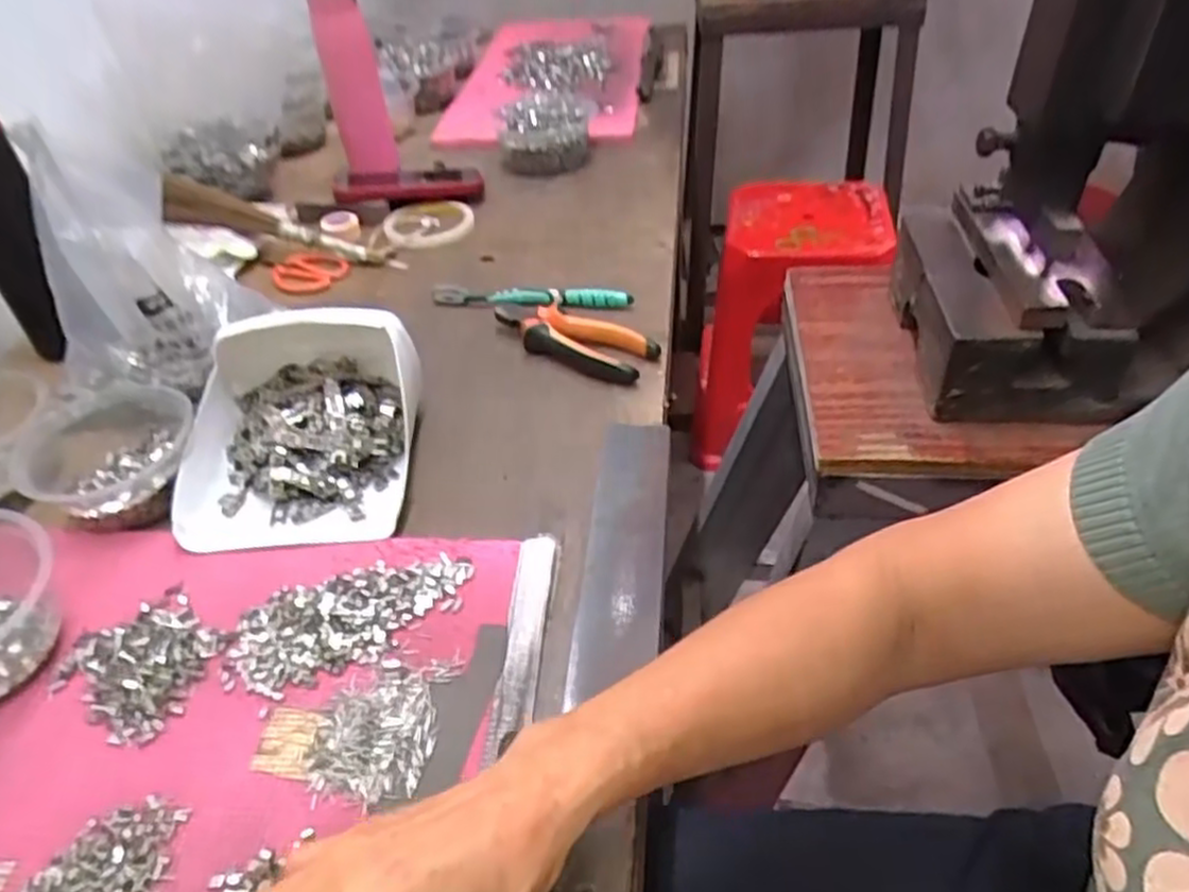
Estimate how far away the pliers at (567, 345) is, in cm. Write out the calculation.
Edges: (494, 311), (657, 360)
True size across the view: about 14.8 cm
Apparent size = sqrt((657 - 494)^2 + (360 - 311)^2) = 170 px
Focal length: about 800 px
Distance from the camera = focal length * true size / apparent size = 800 * 14.8 / 170 = 69.6 cm
